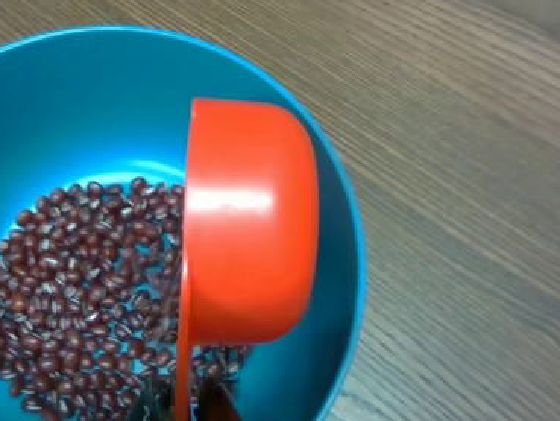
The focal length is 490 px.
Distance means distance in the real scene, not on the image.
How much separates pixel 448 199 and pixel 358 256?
15.0cm

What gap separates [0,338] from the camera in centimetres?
17.8

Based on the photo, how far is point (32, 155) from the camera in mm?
194

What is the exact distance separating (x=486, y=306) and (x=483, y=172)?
7.5cm

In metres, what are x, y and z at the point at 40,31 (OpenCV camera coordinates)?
(-0.152, -0.115, 0.297)

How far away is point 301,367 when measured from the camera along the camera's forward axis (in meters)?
0.166

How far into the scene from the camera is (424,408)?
0.234 m

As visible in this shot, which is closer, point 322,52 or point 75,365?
point 75,365

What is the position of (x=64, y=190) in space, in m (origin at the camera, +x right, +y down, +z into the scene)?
(-0.094, -0.009, 0.205)

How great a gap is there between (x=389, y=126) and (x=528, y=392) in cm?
15.0

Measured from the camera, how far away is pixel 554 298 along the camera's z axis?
26.5 centimetres

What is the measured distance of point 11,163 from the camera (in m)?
0.190

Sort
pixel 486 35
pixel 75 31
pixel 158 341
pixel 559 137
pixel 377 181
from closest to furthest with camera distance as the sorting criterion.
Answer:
pixel 75 31, pixel 158 341, pixel 377 181, pixel 559 137, pixel 486 35

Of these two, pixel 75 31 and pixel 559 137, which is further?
pixel 559 137

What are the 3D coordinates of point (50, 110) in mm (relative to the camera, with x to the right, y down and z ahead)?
(-91, -40, 186)

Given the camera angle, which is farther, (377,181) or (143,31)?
(377,181)

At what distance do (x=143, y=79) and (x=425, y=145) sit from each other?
0.171 meters

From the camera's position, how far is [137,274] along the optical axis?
198mm

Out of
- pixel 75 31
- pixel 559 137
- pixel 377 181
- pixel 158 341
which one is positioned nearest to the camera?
pixel 75 31

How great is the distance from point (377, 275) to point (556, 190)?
0.112 m

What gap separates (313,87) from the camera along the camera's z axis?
301mm

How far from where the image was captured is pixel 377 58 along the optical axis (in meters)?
0.315

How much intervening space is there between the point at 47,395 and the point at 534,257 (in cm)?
24.1
